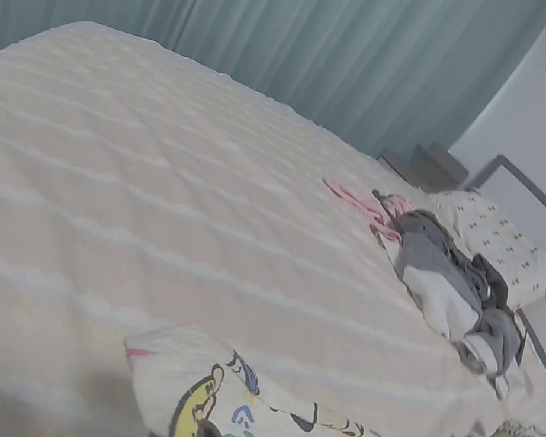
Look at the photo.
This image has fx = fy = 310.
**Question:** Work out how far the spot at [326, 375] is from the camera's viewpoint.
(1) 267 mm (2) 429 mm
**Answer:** (1) 267 mm

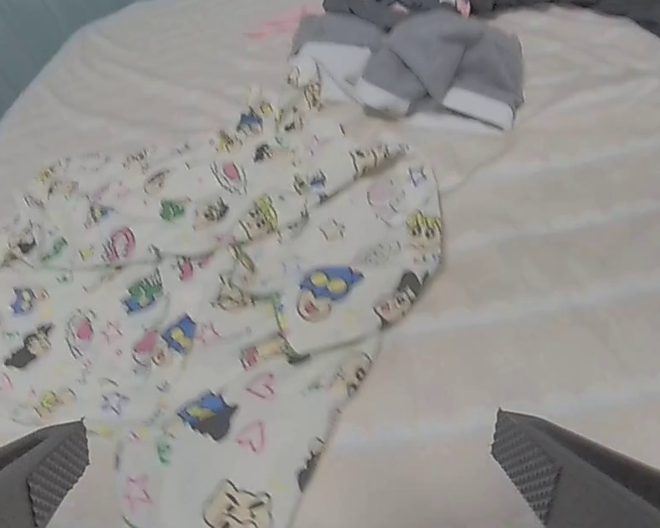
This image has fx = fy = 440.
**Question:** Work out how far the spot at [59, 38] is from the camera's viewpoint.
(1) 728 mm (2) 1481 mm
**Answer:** (2) 1481 mm

